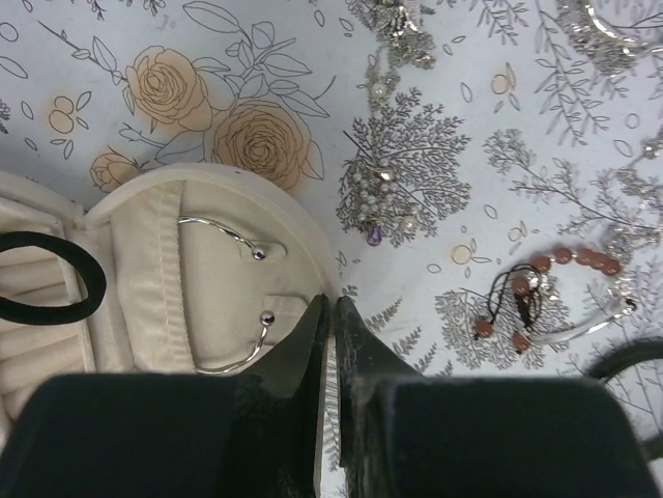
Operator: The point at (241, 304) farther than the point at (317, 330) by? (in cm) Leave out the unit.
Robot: 5.0
